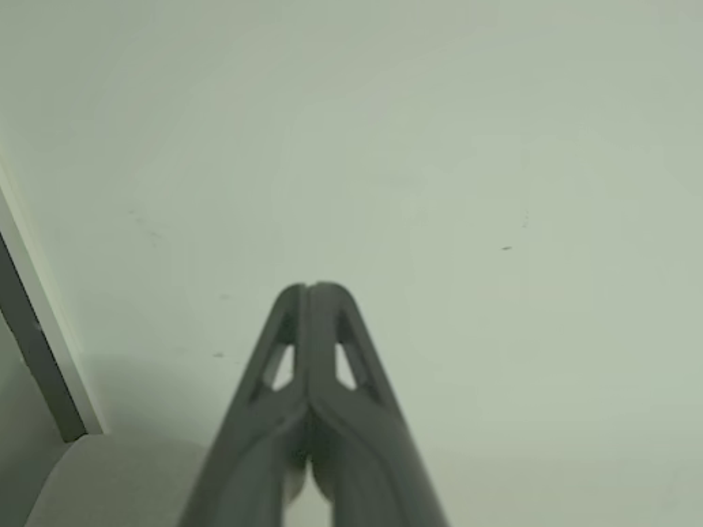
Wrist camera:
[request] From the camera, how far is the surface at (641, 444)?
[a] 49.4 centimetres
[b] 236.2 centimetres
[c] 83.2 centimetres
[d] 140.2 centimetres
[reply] [c]
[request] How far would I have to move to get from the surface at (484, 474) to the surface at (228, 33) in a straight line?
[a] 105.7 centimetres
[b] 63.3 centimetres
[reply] [b]
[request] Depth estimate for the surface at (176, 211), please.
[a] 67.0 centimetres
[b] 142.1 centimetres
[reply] [a]
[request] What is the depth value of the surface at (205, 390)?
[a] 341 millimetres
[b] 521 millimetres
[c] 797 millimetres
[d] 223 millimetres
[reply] [c]
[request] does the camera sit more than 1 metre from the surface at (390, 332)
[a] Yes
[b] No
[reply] [b]
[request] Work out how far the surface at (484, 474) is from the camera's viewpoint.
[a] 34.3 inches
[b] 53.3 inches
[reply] [a]
